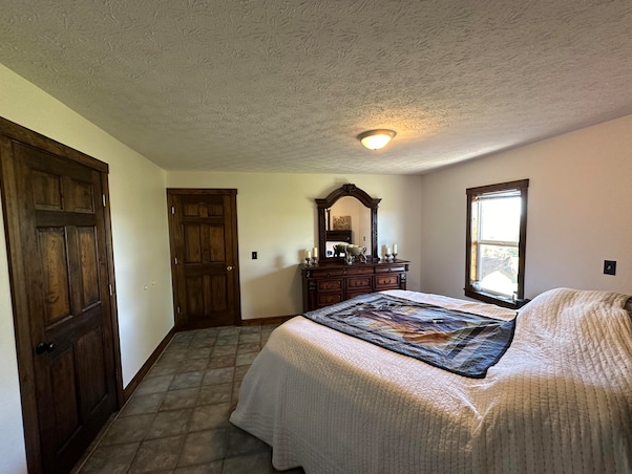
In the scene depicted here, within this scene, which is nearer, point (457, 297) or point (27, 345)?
point (27, 345)

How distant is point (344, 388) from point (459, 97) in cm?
185

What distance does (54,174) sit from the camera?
5.36 feet

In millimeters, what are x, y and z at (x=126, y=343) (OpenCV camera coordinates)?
(-1711, 964, 2393)

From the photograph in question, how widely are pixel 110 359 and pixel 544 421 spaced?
109 inches

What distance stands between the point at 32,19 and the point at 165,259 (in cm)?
298

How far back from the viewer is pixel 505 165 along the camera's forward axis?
311cm

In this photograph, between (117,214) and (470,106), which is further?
(117,214)

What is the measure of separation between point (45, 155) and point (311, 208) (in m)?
3.05

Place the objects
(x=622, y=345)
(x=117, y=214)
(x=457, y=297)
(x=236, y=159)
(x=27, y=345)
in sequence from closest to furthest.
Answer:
(x=622, y=345)
(x=27, y=345)
(x=117, y=214)
(x=236, y=159)
(x=457, y=297)

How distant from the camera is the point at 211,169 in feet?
12.2

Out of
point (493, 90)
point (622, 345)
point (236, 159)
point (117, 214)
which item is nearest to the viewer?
point (622, 345)

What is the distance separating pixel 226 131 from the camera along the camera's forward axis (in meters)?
2.27

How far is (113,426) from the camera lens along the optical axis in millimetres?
2018

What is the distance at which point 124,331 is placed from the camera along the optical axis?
2370 millimetres

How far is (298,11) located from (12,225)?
64.9 inches

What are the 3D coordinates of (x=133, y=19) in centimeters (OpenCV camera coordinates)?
(-68, -81, 102)

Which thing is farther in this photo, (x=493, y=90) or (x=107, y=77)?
(x=493, y=90)

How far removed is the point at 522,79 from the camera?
5.05ft

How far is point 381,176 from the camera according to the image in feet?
14.6

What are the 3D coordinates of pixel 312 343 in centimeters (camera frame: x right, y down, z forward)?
(-2, 66, 165)

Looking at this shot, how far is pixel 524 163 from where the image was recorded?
2.90 meters

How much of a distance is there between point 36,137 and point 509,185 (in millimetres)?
4018
